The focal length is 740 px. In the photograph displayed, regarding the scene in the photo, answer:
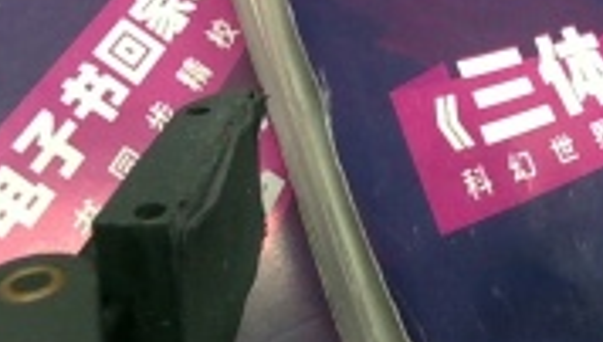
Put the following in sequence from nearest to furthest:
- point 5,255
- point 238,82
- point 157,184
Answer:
point 157,184 → point 5,255 → point 238,82

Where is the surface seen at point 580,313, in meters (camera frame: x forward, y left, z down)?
(0.108, -0.042, 0.021)

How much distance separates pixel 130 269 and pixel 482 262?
0.181 feet

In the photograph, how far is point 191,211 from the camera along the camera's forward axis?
0.235ft

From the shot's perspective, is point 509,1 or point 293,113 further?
point 509,1

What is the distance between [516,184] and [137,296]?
0.066m

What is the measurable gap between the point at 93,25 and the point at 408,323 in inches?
2.72

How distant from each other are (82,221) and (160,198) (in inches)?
1.57

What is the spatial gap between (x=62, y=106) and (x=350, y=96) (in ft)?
0.142

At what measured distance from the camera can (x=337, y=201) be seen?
10.4 centimetres

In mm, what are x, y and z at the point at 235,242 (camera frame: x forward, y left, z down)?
(84, 7, 8)

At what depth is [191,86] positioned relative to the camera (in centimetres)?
12.2

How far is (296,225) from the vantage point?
116 mm

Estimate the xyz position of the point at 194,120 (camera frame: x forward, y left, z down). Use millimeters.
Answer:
(88, 12, -6)

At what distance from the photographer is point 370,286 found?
0.327ft

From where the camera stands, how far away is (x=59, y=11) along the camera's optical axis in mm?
122

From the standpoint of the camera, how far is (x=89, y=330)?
0.210ft

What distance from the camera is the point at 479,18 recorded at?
0.420 feet

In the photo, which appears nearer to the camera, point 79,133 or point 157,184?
point 157,184

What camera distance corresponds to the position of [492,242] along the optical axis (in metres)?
0.108

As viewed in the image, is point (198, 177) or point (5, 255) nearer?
point (198, 177)

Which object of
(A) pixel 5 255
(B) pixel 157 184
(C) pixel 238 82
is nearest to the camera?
(B) pixel 157 184

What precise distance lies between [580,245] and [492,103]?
27mm
